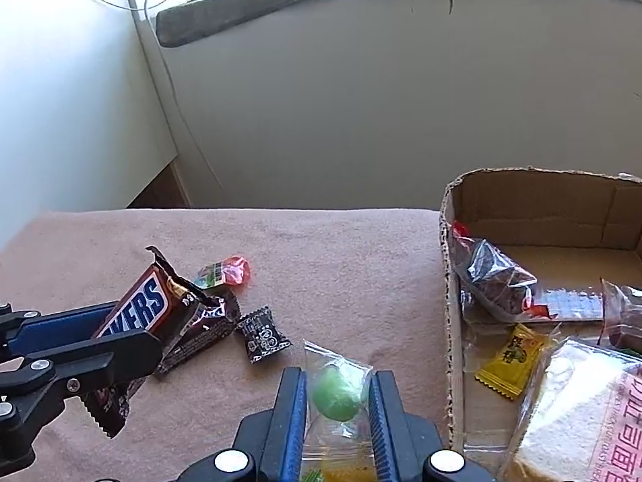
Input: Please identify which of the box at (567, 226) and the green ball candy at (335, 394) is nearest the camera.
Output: The green ball candy sits closer.
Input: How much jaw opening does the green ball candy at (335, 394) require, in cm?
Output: Maybe 1.5 cm.
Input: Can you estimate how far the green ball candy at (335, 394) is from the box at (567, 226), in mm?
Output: My estimate is 250 mm.
